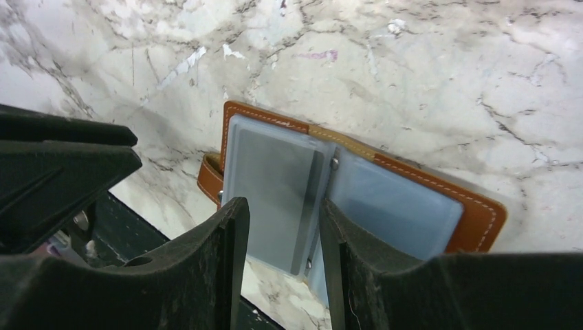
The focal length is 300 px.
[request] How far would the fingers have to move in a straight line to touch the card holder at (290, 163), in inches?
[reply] 1.1 inches.
